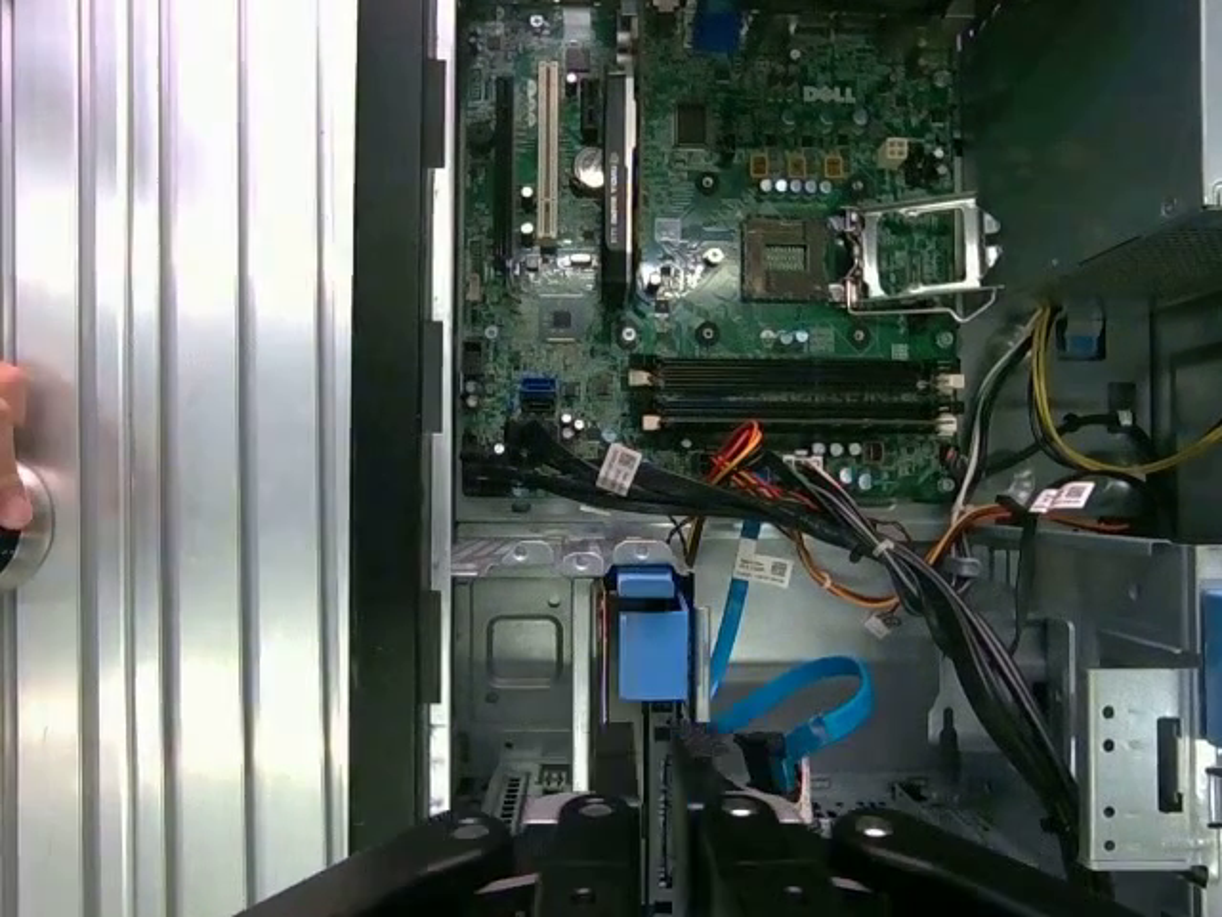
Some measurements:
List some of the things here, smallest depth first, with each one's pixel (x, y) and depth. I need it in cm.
- blue plastic latch: [1211, 598]; 22.7 cm
- silver metal bracket: [564, 556]; 22.9 cm
- silver metal bracket: [1146, 782]; 22.9 cm
- blue plastic latch: [653, 646]; 22.9 cm
- yellow cable: [1043, 329]; 36.4 cm
- silver metal bracket: [862, 291]; 37.4 cm
- green motherboard: [650, 255]; 37.5 cm

